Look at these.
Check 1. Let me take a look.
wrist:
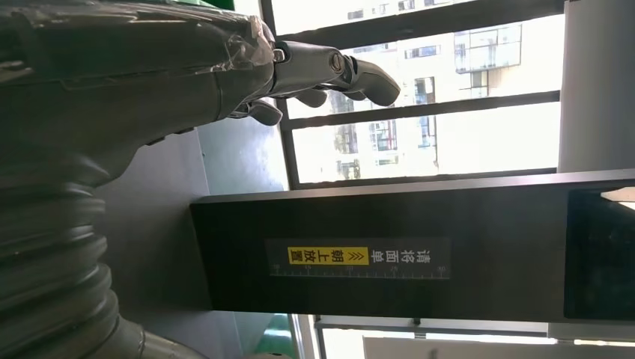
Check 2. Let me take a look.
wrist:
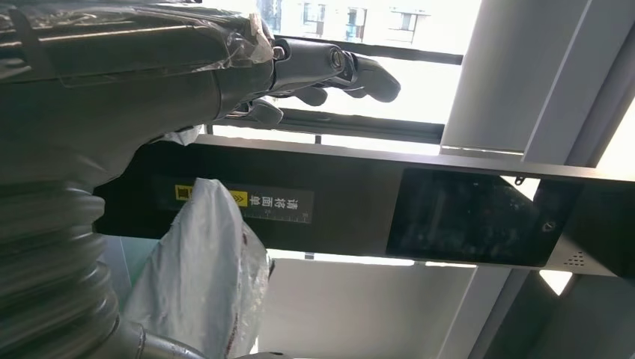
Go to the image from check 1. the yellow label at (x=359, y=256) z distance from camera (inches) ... 14.2
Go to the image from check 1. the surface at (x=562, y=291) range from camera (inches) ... 12.6
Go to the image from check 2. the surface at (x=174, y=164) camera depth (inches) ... 15.7
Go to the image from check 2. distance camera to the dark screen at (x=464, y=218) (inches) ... 16.9
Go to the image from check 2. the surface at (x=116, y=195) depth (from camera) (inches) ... 16.5
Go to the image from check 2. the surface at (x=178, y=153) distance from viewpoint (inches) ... 15.5
